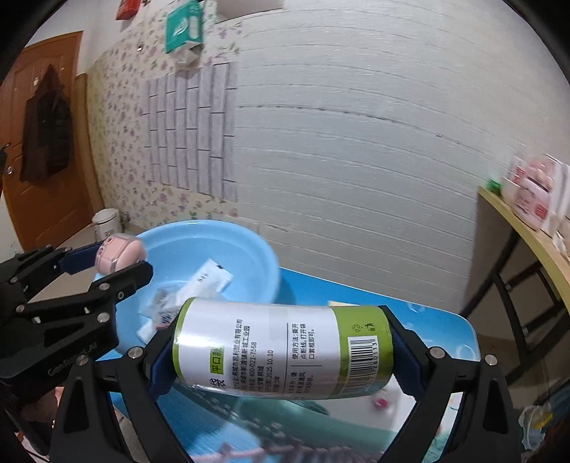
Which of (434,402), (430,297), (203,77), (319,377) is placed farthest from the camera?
(430,297)

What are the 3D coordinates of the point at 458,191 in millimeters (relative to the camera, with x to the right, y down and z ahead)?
(569, -177, 535)

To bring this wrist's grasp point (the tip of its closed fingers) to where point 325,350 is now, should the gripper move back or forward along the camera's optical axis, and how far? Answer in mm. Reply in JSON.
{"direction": "back", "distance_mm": 51}

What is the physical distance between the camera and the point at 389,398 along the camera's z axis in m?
0.203

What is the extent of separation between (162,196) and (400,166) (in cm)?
118.8

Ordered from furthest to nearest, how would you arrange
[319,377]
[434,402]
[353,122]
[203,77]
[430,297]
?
[430,297], [203,77], [353,122], [319,377], [434,402]

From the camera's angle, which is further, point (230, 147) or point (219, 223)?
point (230, 147)

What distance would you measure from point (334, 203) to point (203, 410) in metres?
0.709

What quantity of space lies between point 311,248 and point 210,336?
819 mm

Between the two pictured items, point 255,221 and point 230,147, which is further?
point 255,221

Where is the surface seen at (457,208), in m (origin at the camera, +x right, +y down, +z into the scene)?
(0.582, -0.124, 0.563)

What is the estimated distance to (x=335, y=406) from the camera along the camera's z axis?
200mm

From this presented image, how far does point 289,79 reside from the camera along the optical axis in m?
0.568

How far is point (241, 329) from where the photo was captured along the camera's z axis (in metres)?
0.082

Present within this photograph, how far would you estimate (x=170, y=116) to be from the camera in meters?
0.798

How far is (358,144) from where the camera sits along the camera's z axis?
0.608 m

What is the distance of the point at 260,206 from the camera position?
875 mm

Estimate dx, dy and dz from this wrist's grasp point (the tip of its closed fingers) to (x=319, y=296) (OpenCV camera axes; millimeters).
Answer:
(56, 50, 229)

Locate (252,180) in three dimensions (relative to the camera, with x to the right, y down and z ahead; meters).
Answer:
(-0.129, -0.253, 0.825)

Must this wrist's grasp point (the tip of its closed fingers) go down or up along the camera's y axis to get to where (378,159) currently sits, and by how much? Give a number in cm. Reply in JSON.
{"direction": "up", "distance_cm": 30.8}

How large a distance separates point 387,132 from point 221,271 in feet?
1.985

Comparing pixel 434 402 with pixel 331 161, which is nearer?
pixel 434 402

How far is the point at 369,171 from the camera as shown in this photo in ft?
2.106

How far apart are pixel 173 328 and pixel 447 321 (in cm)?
43.0

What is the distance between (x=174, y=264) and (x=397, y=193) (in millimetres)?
666

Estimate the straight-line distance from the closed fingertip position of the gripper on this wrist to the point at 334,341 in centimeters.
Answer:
5.2

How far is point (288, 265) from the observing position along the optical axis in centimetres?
98.0
